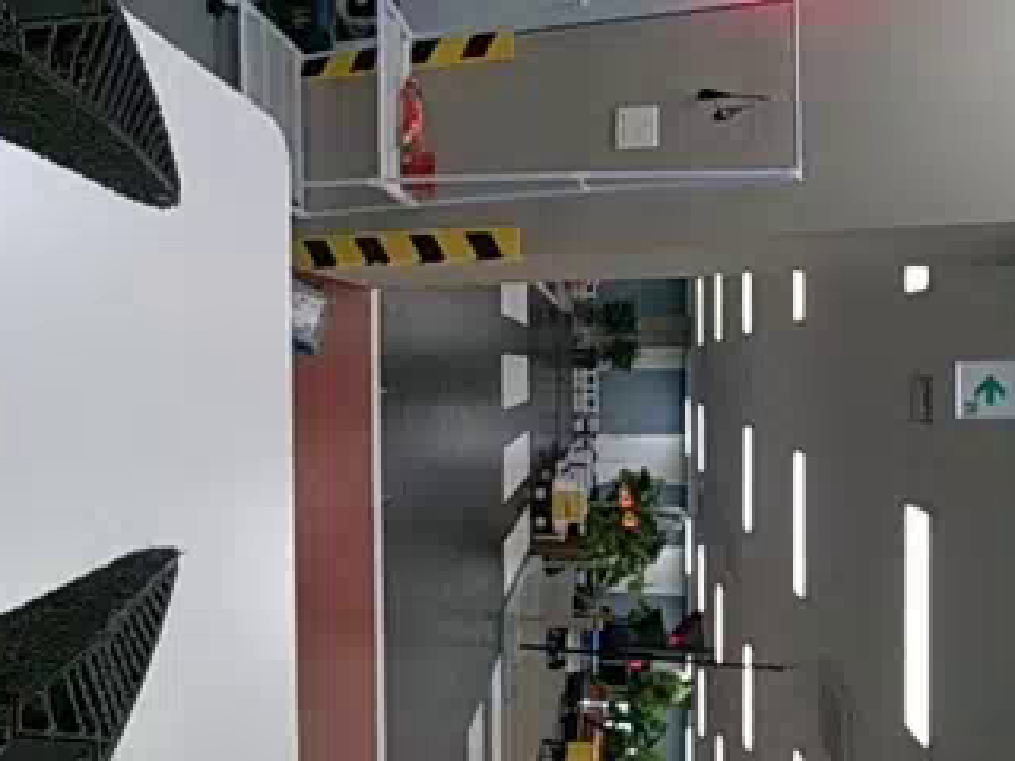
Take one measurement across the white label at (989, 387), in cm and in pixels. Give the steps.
Actual size ≈ 21.2 cm
Edges: (989, 363), (989, 416)
Size in the image = 416 - 363 = 53 px
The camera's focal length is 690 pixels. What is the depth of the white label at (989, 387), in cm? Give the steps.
Depth = focal length × actual size / size in the image = 690 × 21.2 / 53 = 276.0 cm
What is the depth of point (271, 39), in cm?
210.3
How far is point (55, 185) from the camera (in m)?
0.409
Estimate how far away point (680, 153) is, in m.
2.041
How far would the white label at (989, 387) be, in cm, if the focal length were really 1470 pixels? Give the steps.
Depth = focal length × actual size / size in the image = 1470 × 21.2 / 53 = 588.0 cm
